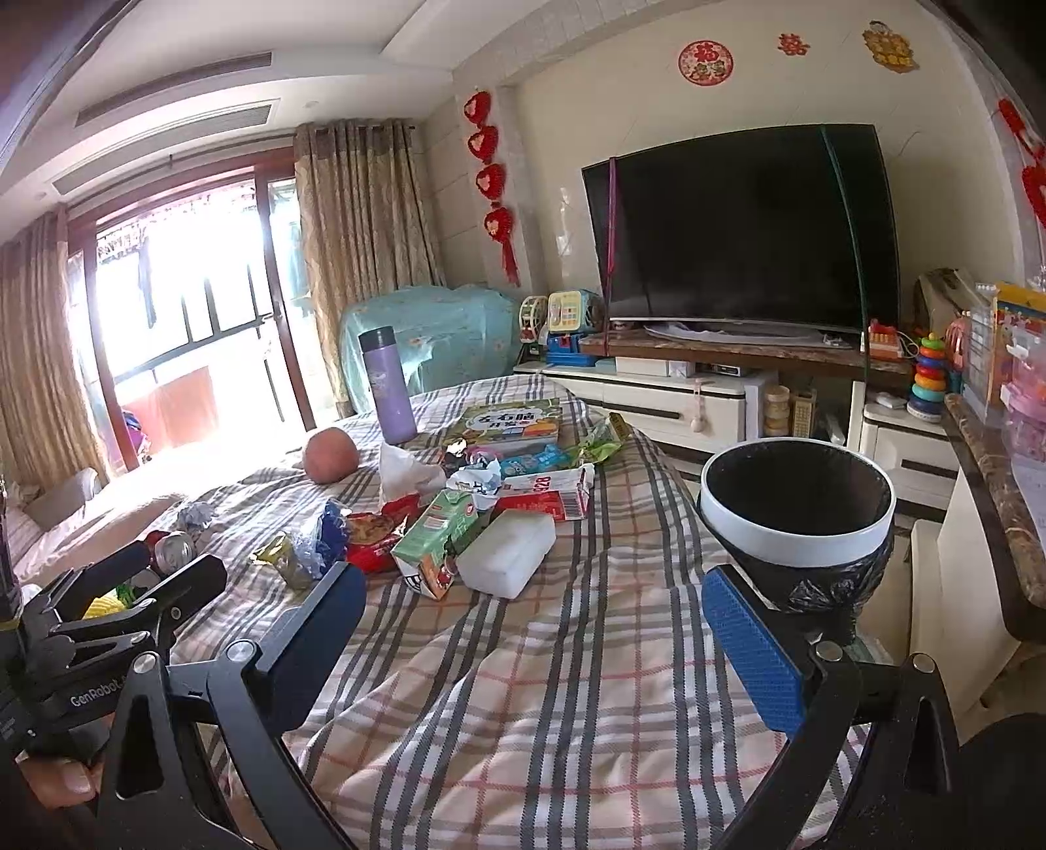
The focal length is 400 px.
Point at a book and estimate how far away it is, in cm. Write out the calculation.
Position in the image: (506, 429)
Edge pixels: (447, 435), (559, 424)
Apparent span = √((559 − 447)² + (435 − 424)²) = 113 px
Actual span ≈ 16.0 cm
Depth = focal length × actual span ÷ apparent span = 400 × 16.0 ÷ 113 = 56.6 cm
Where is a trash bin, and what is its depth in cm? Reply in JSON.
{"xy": [801, 512], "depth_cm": 38.6}
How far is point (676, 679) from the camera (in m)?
0.194
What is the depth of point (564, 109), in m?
1.493
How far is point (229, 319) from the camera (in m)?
2.730
